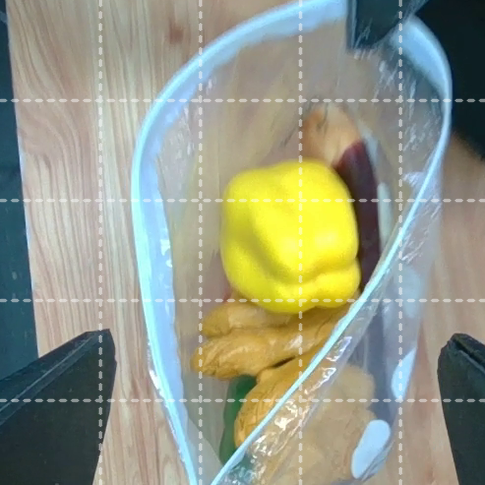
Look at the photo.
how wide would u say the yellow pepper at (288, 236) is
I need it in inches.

Best guess: 2.9 inches.

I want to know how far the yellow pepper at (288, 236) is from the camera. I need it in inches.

I'd say 11.7 inches.

